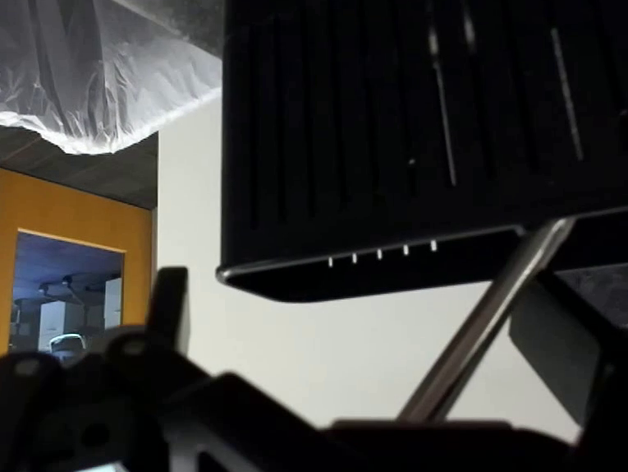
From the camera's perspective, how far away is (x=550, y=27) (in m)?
0.17

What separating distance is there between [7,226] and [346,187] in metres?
2.69

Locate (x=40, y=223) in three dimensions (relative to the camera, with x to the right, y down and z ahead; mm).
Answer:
(-1264, -59, 2661)

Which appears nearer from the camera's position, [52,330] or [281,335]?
[281,335]

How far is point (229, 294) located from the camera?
889mm

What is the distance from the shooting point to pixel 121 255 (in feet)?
9.97

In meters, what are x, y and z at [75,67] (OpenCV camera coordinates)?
(-0.282, -0.201, 0.684)

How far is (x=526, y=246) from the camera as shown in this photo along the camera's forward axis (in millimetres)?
160

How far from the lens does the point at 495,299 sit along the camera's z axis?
158mm

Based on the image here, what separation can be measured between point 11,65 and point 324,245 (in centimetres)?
58.9

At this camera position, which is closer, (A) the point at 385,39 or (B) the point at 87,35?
(A) the point at 385,39

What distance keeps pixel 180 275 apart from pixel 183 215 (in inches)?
33.86

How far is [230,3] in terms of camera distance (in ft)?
0.74

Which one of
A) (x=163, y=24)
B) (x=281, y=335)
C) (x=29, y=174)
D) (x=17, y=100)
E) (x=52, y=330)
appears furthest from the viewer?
(x=52, y=330)

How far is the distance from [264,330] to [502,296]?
2.299ft

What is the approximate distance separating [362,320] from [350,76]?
1.908 feet

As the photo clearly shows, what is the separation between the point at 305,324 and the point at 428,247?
579 millimetres

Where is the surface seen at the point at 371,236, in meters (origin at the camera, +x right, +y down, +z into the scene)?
(0.016, 0.000, 0.173)

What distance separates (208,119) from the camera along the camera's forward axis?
0.99 m

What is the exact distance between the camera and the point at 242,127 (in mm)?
204

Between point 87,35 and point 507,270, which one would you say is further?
point 87,35

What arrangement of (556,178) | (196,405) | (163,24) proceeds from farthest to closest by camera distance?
(163,24) > (556,178) > (196,405)

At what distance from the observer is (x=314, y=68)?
0.647ft
